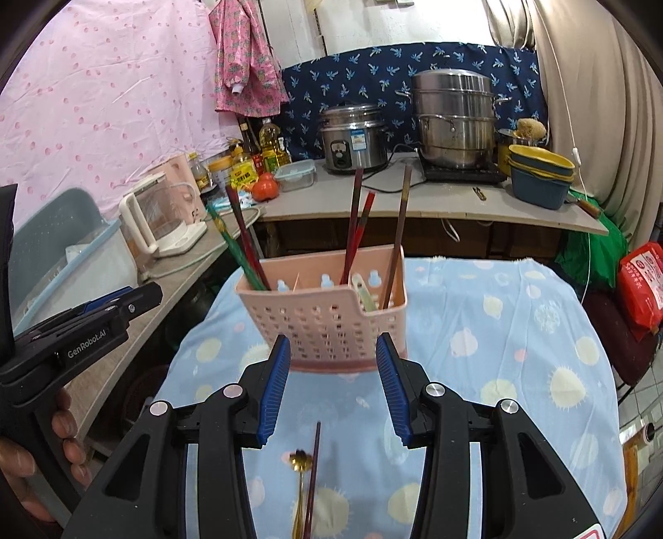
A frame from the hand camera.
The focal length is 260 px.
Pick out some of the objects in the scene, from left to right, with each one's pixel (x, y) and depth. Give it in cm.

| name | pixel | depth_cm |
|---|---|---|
| white electric kettle | [149, 212] | 54.8 |
| clear plastic container | [220, 169] | 86.0 |
| wooden chopstick | [252, 259] | 30.5 |
| cooking oil bottle | [274, 156] | 96.1 |
| clear plastic container | [298, 175] | 83.2 |
| pink plastic basket | [328, 329] | 28.1 |
| silver rice cooker | [353, 136] | 79.2 |
| stainless steel steamer pot | [454, 115] | 57.4 |

